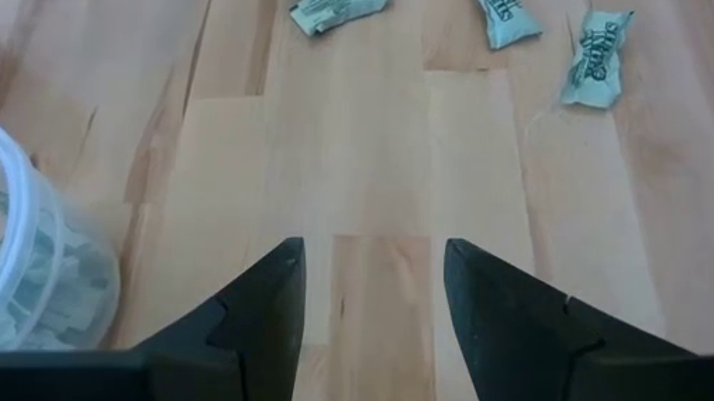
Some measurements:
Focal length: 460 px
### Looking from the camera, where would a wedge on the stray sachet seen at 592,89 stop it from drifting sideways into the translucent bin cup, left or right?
left

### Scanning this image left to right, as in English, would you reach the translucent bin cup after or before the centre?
before

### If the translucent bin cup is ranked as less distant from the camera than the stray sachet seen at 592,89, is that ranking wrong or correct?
correct

